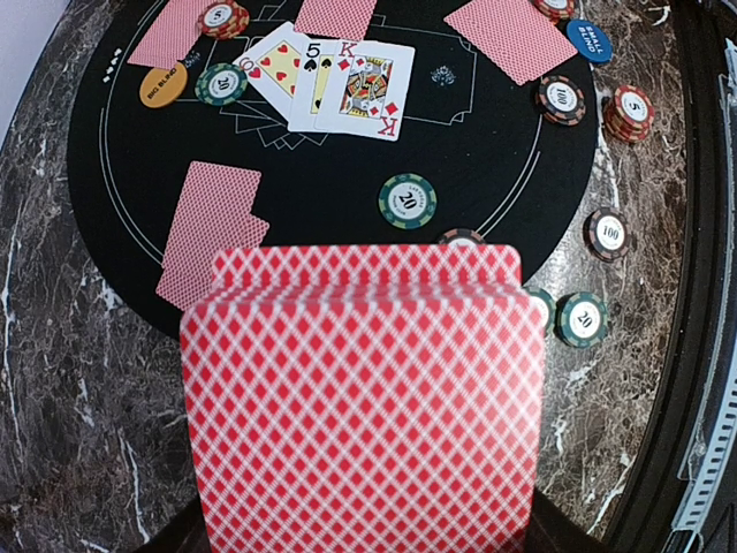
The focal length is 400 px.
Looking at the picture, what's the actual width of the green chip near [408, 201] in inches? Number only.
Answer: 1.6
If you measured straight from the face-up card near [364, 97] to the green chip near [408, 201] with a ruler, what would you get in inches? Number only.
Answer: 3.5
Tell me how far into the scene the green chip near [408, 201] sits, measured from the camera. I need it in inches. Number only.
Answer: 10.6
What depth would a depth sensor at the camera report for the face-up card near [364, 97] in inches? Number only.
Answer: 11.0
